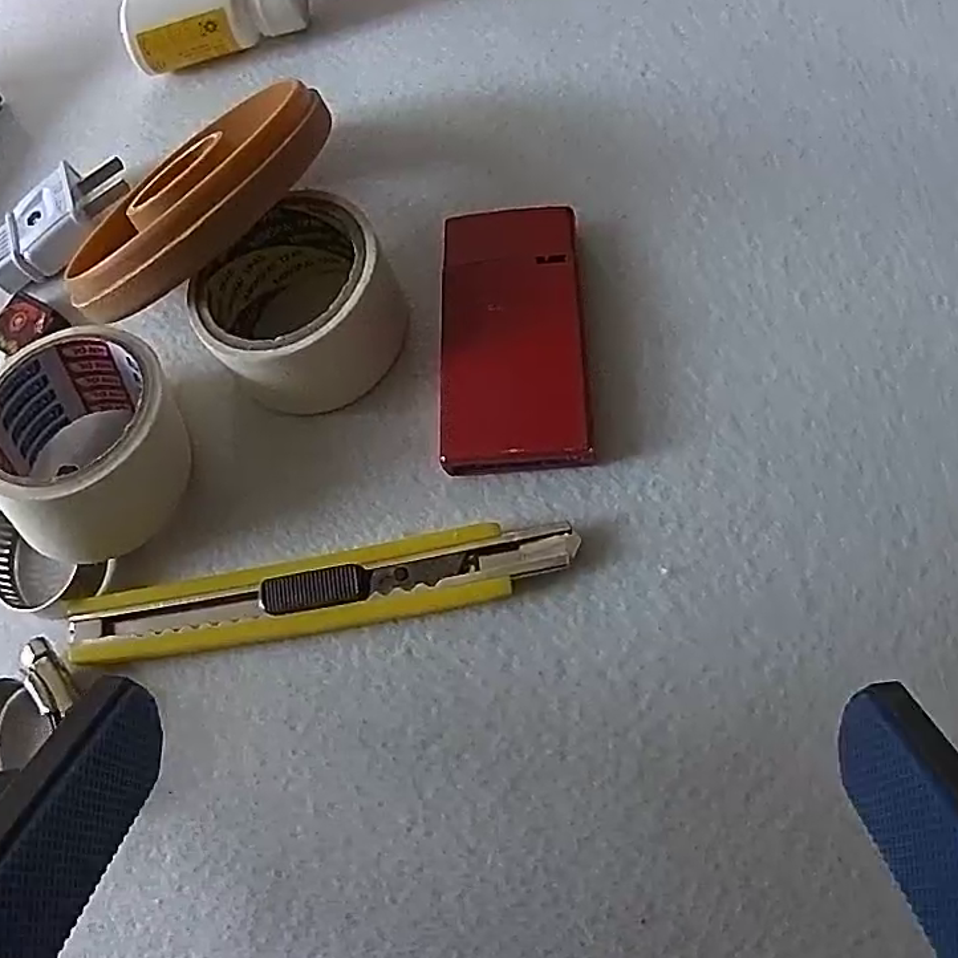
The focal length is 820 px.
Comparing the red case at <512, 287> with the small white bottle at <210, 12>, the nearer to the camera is the red case.
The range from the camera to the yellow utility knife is 17.7 centimeters.
